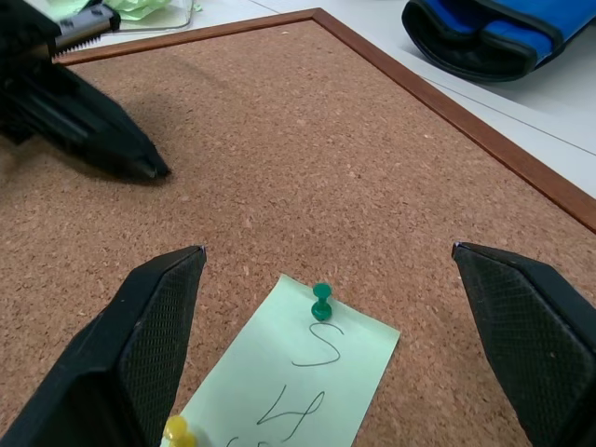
Seen from the camera, which is farther off, the spot at pixel column 212, row 259 or the spot at pixel column 127, row 283? -> In this photo, of the spot at pixel column 212, row 259 and the spot at pixel column 127, row 283, the more distant one is the spot at pixel column 212, row 259.
From this vantage point, how far off is the green-headed pin at column 322, row 302? -> From the viewpoint of this photo, the green-headed pin at column 322, row 302 is 132 millimeters away.
What is the Euclidean distance between the green-headed pin at column 322, row 302 and the spot at pixel column 127, row 283? -> In the real scene, the green-headed pin at column 322, row 302 and the spot at pixel column 127, row 283 are separated by 75 millimeters, point to point.
Under 500 millimeters from the camera, the spot at pixel column 336, row 97? Reply YES or NO. -> YES.
what depth is the spot at pixel column 245, row 356 at -> In this image, the depth of the spot at pixel column 245, row 356 is roughly 126 millimeters.
The spot at pixel column 117, row 68 and the spot at pixel column 412, row 168: which of them is farther from the lens? -> Between the spot at pixel column 412, row 168 and the spot at pixel column 117, row 68, the one that lies farther from the camera is the spot at pixel column 117, row 68.
I'd like the distance from the camera to the spot at pixel column 511, row 354. -> Measured from the camera, the spot at pixel column 511, row 354 is 76 millimeters away.
